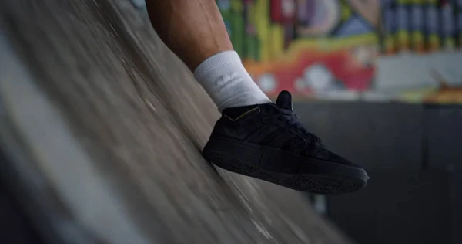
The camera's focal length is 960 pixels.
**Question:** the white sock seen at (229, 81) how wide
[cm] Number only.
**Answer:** 8.5

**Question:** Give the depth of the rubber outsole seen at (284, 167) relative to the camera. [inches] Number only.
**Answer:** 62.9

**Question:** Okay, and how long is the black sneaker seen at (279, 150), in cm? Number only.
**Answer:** 27.4

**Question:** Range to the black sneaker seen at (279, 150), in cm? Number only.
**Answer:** 161.7

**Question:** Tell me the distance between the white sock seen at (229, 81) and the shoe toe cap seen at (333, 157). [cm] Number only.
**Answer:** 23.5

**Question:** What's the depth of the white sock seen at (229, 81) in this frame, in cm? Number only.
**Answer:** 169.0

